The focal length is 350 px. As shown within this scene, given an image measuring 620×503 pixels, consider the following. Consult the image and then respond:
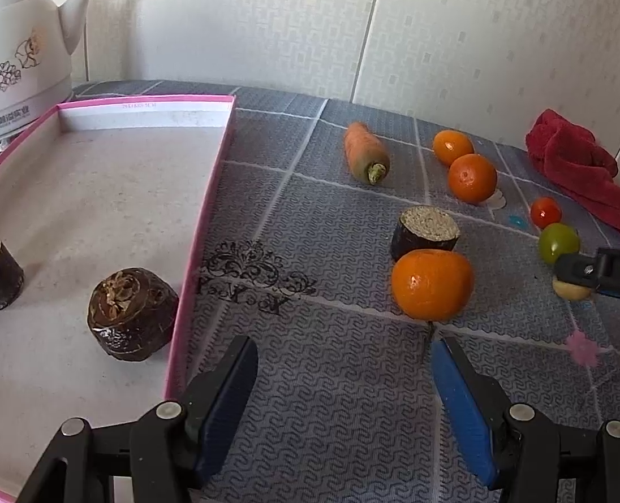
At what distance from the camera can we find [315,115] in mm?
333

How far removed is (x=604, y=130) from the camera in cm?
32.7

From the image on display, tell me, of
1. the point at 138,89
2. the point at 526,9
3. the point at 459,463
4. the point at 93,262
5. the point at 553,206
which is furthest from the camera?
the point at 138,89

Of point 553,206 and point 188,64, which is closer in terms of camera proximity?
point 553,206

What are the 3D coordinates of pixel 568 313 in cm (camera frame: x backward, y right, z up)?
(-18.1, 16.9, -4.2)

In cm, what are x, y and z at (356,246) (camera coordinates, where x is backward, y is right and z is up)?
(-20.2, 2.7, 0.3)

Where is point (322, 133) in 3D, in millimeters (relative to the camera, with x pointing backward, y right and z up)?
(-303, 10, 107)

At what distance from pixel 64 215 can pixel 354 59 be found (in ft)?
1.08

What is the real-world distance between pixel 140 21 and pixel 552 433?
0.52m

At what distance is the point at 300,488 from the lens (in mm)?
105

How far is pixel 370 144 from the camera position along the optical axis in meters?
0.24

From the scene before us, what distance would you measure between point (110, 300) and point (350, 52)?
353mm

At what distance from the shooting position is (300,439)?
0.12 m

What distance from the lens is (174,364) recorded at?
10.8 cm

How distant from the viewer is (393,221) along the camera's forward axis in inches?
8.83

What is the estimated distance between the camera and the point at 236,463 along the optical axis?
0.11 meters

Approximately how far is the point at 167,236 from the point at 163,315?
7.1 cm

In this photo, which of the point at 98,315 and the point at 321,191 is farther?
the point at 321,191

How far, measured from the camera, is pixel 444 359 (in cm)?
10.1

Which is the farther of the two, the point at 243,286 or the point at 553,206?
the point at 553,206

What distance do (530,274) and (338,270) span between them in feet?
0.45

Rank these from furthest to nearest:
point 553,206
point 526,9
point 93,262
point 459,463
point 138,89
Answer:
point 138,89, point 526,9, point 553,206, point 93,262, point 459,463

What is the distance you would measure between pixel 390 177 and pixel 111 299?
21.5 cm
